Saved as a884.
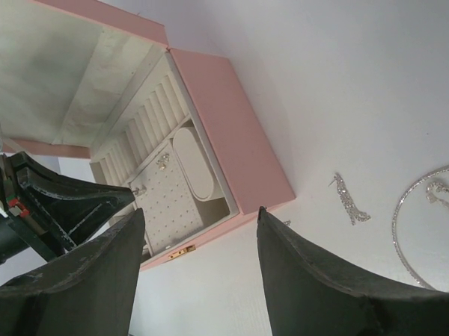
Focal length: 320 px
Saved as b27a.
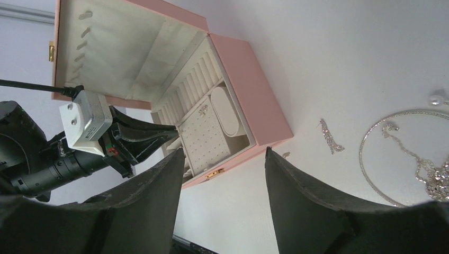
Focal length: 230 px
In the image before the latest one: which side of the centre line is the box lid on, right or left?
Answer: left
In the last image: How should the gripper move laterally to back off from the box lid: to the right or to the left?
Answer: right
